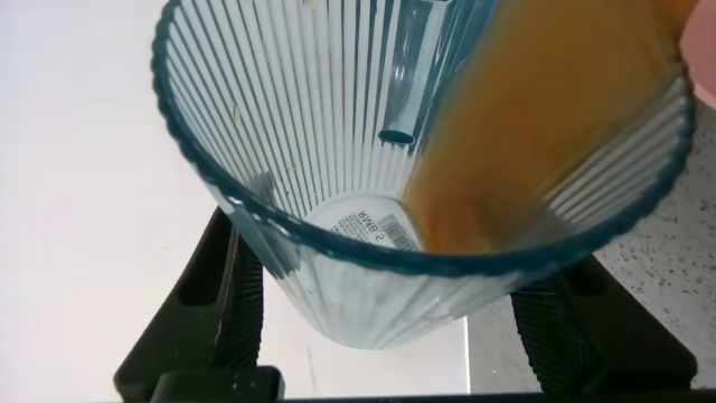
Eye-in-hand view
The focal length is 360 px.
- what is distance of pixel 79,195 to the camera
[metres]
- 0.436 metres
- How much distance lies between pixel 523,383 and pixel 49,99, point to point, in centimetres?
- 61.9 centimetres
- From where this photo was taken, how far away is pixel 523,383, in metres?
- 0.385 metres
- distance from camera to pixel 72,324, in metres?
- 0.463 metres
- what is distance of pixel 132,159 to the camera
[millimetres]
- 439 millimetres
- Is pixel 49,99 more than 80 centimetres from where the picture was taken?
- no
